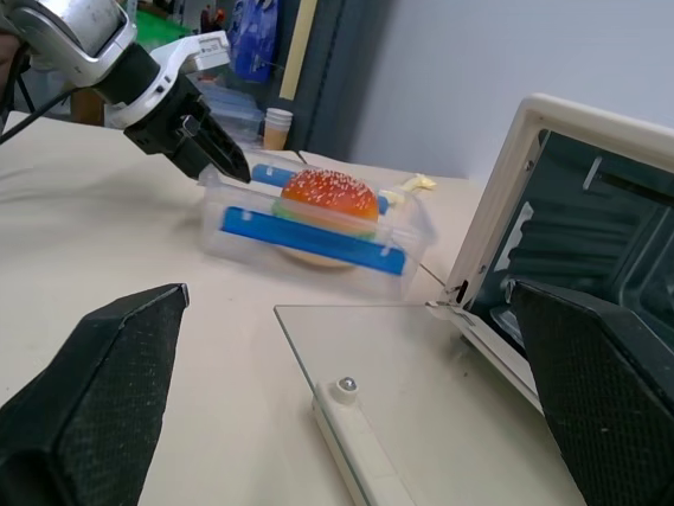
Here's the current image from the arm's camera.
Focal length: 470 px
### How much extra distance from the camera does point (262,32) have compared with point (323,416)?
85.4 cm.

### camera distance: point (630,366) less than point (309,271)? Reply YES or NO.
YES.

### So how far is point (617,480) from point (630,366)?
1.7 cm.

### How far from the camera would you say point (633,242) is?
38.6 cm.

